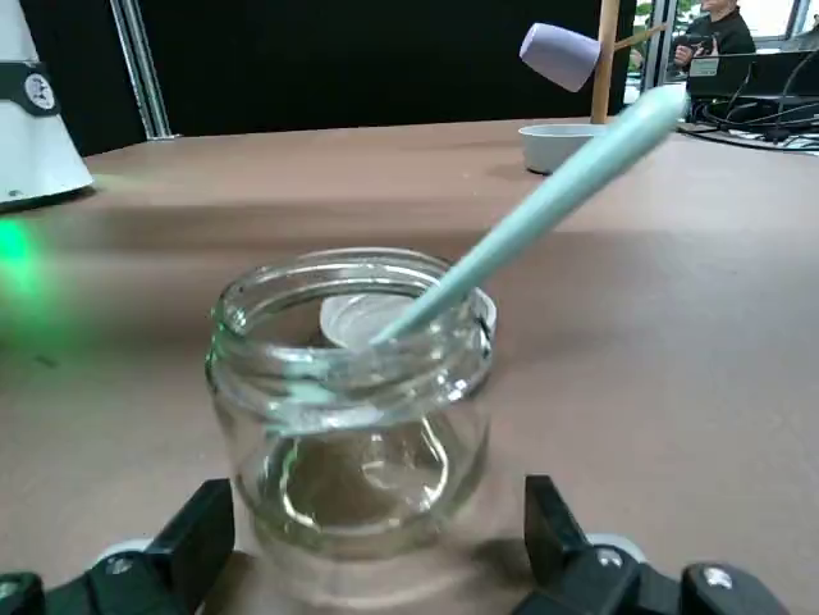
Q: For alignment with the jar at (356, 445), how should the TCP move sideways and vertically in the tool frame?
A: 0.3 inches left, then 0.5 inches up
